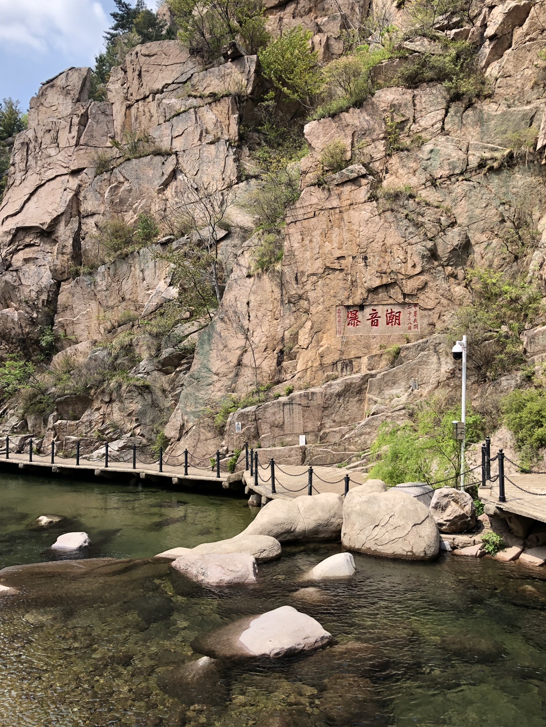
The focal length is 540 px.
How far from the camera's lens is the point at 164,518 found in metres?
17.0

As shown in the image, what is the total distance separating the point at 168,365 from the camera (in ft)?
83.7

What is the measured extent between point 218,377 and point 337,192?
29.0 ft

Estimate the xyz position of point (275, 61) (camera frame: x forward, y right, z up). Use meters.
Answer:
(29.49, 0.14, 16.64)

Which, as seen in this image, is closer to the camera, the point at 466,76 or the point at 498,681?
the point at 498,681

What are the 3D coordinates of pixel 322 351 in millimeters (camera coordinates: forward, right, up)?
(20629, 1912, 464)

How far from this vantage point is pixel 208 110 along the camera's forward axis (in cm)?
3124

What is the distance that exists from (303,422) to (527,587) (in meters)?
10.6

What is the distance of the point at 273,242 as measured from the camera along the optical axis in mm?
22721

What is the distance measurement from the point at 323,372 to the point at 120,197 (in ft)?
67.3

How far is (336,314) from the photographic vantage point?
67.9ft

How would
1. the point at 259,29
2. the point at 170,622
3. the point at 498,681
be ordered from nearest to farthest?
the point at 498,681 < the point at 170,622 < the point at 259,29

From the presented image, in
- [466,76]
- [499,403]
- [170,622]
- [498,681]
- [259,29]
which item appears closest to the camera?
[498,681]

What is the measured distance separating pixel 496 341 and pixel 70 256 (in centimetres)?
2721

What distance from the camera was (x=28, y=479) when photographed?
2405 centimetres

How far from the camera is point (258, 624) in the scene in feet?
28.3

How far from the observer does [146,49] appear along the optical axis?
35.9m

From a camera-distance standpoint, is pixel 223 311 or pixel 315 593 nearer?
pixel 315 593

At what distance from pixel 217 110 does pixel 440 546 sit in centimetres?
2728

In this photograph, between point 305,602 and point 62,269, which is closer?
point 305,602

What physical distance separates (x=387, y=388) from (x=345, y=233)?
20.5 ft

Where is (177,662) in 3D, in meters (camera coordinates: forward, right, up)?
(7.85, -1.37, -4.30)

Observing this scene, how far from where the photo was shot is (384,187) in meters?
21.0
